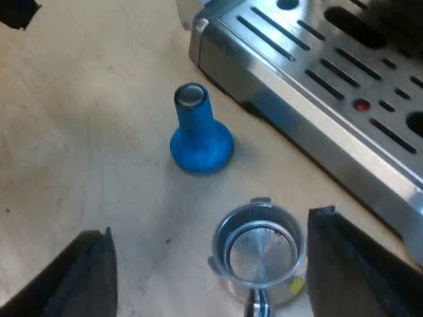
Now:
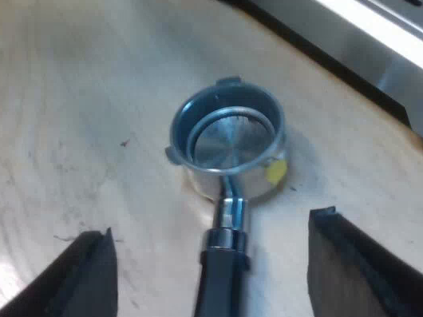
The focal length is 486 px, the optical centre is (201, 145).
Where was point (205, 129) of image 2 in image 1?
[238, 237]
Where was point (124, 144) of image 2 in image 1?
[167, 241]
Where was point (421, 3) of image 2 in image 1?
[415, 151]
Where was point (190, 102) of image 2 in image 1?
[228, 217]
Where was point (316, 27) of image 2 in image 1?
[330, 157]
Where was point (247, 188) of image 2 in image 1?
[273, 297]
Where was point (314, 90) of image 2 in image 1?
[328, 202]
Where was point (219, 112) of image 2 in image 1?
[250, 224]
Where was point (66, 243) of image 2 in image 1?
out of view
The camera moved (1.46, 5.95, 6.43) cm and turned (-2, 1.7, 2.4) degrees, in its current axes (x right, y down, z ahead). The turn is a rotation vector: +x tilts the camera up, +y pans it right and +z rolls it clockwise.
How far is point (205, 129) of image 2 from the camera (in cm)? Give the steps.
In image 1: (238, 237)
Lens distortion: small
With the camera's turn undone = (238, 237) rotated by (2, -1.7, -2.4) degrees = (227, 218)
Parallax in y = 218 - 129 = 89 px
Pixels from centre = 218 - 145 = 73 px
Depth = (focal length × move down - pixels from centre × move ahead) / parallax = (486 × 5.95 - 73 × 6.43) / 89 = (2891.7 - 469.39) / 89 = 2422.31 / 89 = 27.2 cm
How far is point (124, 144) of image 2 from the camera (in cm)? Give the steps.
In image 1: (167, 241)
Lens distortion: small
With the camera's turn undone = (167, 241) rotated by (2, -1.7, -2.4) degrees = (156, 225)
Parallax in y = 225 - 144 = 81 px
Pixels from centre = 225 - 145 = 80 px
Depth = (focal length × move down - pixels from centre × move ahead) / parallax = (486 × 5.95 - 80 × 6.43) / 81 = (2891.7 - 514.4) / 81 = 2377.3 / 81 = 29.3 cm
